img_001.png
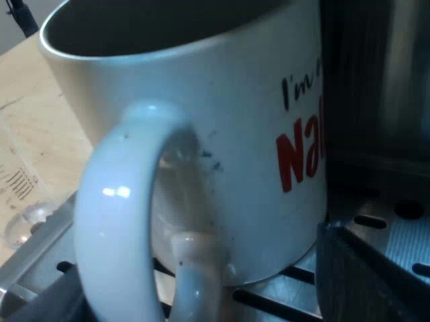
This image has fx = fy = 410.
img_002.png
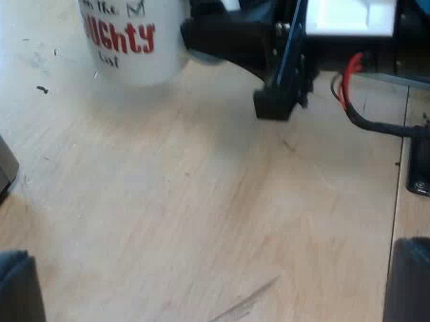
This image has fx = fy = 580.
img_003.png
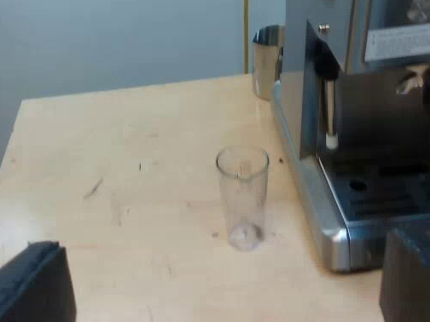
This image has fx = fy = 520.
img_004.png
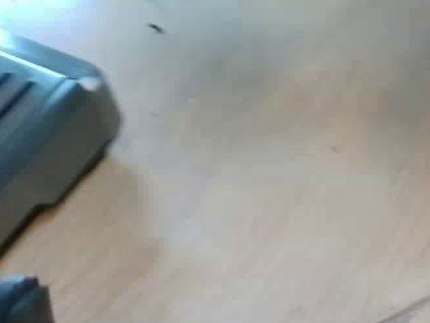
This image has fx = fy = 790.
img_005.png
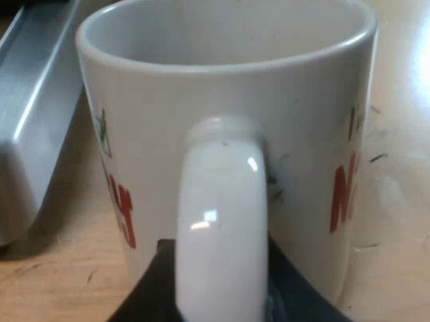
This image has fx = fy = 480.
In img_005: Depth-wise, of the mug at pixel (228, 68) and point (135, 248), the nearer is the mug at pixel (228, 68).
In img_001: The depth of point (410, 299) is eight centimetres.
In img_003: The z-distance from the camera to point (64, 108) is seventy-nine centimetres.
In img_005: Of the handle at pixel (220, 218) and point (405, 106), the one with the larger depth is point (405, 106).
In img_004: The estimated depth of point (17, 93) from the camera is forty-four centimetres.
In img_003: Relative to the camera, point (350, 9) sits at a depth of thirty-seven centimetres.
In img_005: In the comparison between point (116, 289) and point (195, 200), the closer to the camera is point (195, 200).
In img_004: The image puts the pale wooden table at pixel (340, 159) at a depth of forty-nine centimetres.
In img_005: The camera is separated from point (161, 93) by eleven centimetres.
